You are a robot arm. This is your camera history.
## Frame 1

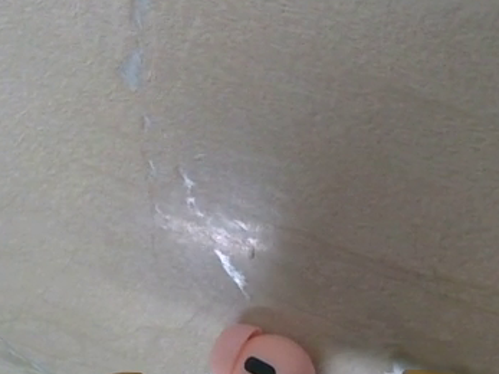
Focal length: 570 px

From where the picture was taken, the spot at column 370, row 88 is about 4 inches away.
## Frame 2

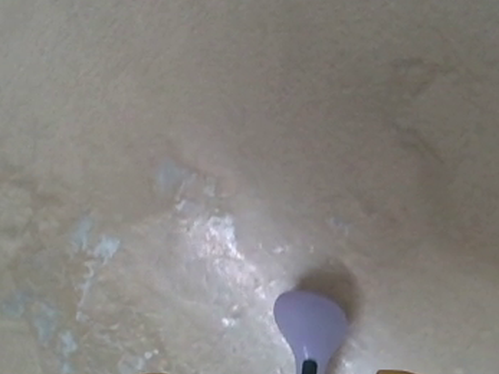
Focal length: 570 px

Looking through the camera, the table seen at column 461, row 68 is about 4 inches away.
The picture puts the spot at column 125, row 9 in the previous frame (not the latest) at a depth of 4 inches.
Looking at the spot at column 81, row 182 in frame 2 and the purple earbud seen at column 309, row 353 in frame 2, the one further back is the spot at column 81, row 182 in frame 2.
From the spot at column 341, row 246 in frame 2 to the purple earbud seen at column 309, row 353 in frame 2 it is 1 inch.
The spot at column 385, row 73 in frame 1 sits 4 inches from the camera.
